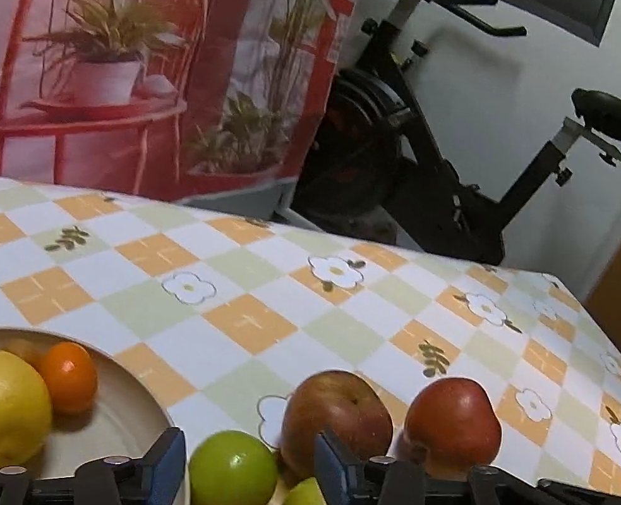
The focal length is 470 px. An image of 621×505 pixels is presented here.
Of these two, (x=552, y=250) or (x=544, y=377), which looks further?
(x=552, y=250)

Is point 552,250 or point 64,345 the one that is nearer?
point 64,345

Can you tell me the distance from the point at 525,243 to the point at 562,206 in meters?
0.186

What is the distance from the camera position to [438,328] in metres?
0.439

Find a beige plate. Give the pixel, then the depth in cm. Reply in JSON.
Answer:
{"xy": [125, 406], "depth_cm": 24.0}

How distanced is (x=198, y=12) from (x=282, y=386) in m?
0.816

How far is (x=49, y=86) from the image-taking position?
2.240 feet

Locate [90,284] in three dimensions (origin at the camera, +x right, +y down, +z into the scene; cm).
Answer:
(-17.0, 2.1, 33.9)

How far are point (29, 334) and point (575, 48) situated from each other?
1.572 meters

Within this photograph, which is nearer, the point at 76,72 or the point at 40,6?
the point at 40,6

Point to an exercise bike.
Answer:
(436,201)

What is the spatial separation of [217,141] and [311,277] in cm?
75.1

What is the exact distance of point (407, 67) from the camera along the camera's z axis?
1316 mm

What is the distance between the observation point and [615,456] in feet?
1.173

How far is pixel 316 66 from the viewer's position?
1234 millimetres

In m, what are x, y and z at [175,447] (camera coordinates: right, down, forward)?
(-0.038, 0.055, 0.123)

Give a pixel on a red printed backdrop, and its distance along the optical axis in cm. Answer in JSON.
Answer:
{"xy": [106, 40], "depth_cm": 72.3}

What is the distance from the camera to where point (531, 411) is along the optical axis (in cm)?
37.5

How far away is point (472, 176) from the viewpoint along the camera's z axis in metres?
1.522

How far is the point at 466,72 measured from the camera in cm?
145.2
